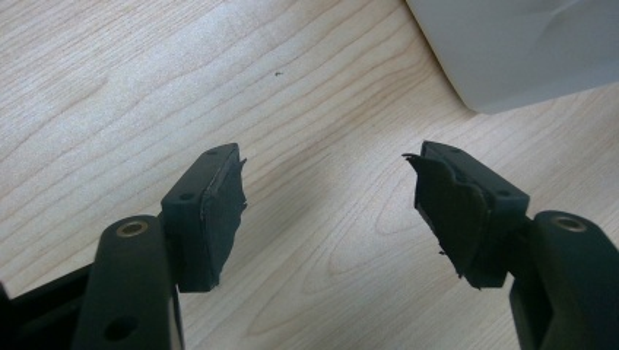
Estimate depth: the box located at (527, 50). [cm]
around 11.3 cm
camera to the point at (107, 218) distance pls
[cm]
around 14.1 cm
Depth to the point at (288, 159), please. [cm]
around 15.2 cm
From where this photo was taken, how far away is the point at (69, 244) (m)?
around 0.138 m
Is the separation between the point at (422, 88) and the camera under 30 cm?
yes
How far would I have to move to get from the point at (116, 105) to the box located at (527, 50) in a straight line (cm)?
around 16.9 cm
